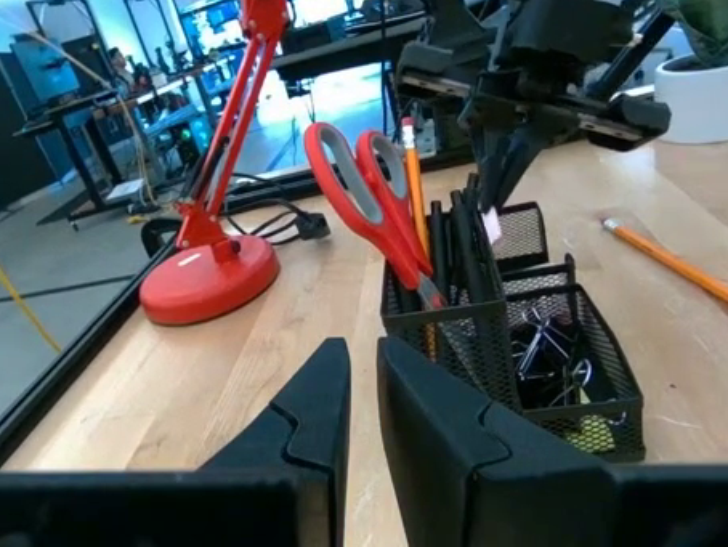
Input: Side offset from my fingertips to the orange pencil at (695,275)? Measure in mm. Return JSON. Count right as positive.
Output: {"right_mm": 240}
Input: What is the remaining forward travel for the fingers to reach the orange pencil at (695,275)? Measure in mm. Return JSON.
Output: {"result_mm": 217}
